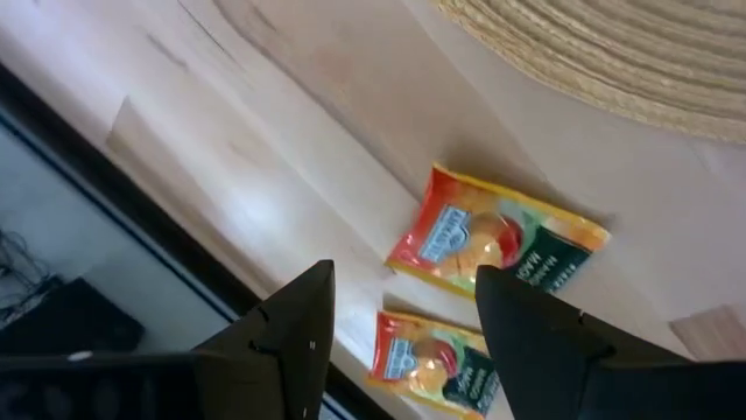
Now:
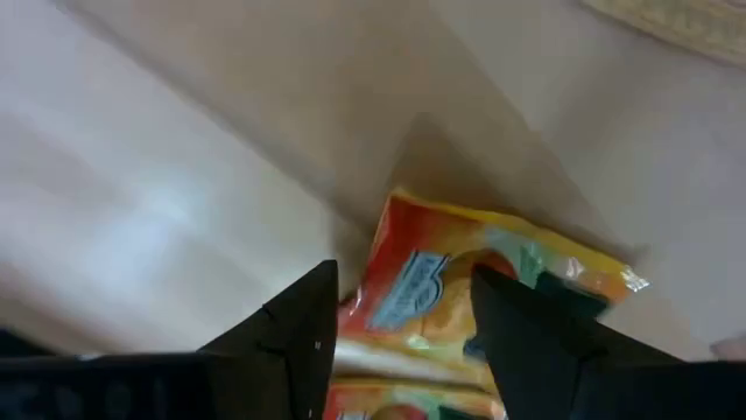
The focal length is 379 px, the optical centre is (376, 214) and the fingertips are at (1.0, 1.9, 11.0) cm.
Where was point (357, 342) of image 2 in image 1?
[408, 273]
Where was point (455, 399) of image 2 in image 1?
[475, 340]
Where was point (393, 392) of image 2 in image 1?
[431, 327]
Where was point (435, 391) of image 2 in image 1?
[461, 332]
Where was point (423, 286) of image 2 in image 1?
[455, 231]
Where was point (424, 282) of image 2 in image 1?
[455, 229]
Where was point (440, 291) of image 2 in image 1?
[467, 237]
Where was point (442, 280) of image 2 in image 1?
[468, 231]
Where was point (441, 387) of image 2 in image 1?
[466, 330]
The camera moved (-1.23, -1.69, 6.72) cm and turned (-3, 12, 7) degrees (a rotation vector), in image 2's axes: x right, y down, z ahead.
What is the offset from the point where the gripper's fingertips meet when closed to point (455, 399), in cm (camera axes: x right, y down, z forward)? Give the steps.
Same point in image 1: (475, 340)
Lens distortion: small
Without the rotation = (475, 340) rotated by (3, -12, -7) degrees = (405, 307)
Disparity in y = 307 - 399 = -92 px
Pixels from centre = 307 - 214 = 93 px
Depth = (focal length · move down - pixels from centre · move ahead) / disparity = (379 · (-1.69) - 93 · 6.72) / (-92) = (-640.51 - 624.96) / (-92) = -1265.47 / (-92) = 13.8 cm
Right of the camera = (x - centre x) · depth / focal length = (455 - 376) · 13.8 / 379 = 2.9 cm
Down from the camera = (y - centre y) · depth / focal length = (399 - 214) · 13.8 / 379 = 6.7 cm
Offset = (right, down, depth) - fingertips = (2.9, 6.7, 13.8) - (1.0, 1.9, 11.0) = (1.9, 4.8, 2.8) cm
Is that point where the fingertips would close? no
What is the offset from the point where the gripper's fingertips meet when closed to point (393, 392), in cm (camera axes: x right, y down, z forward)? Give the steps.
Same point in image 1: (431, 327)
Lens distortion: small
Without the rotation = (431, 327) rotated by (3, -12, -7) degrees = (363, 302)
Disparity in y = 302 - 392 = -90 px
Pixels from centre = 302 - 214 = 88 px
Depth = (focal length · move down - pixels from centre · move ahead) / disparity = (379 · (-1.69) - 88 · 6.72) / (-90) = (-640.51 - 591.36) / (-90) = -1231.87 / (-90) = 13.7 cm
Right of the camera = (x - centre x) · depth / focal length = (393 - 376) · 13.7 / 379 = 0.6 cm
Down from the camera = (y - centre y) · depth / focal length = (392 - 214) · 13.7 / 379 = 6.4 cm
Offset = (right, down, depth) - fingertips = (0.6, 6.4, 13.7) - (1.0, 1.9, 11.0) = (-0.4, 4.5, 2.7) cm
Is that point where the fingertips would close? no
